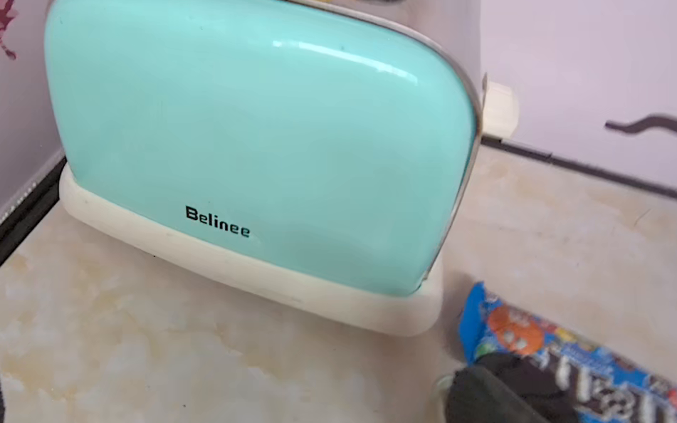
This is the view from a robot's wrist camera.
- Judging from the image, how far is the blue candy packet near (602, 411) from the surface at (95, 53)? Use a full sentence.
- Taking depth into account, the blue candy packet near (602, 411) and the surface at (95, 53) are 13.1 inches apart.
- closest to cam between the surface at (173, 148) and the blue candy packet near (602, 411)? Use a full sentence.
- Of the surface at (173, 148) and the blue candy packet near (602, 411), the lower depth value goes to the surface at (173, 148).
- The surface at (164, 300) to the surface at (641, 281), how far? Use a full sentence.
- The distance separating the surface at (164, 300) and the surface at (641, 281) is roughly 13.2 inches.
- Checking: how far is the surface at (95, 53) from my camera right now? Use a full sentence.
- Measured from the camera, the surface at (95, 53) is 8.8 inches away.
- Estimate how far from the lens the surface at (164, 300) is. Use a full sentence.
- In camera coordinates, the surface at (164, 300) has a depth of 12.4 inches.
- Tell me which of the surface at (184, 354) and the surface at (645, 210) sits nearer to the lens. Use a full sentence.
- The surface at (184, 354) and the surface at (645, 210) differ in depth, and the closer of them is the surface at (184, 354).
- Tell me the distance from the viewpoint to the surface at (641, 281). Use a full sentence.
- From the lens, the surface at (641, 281) is about 16.2 inches away.
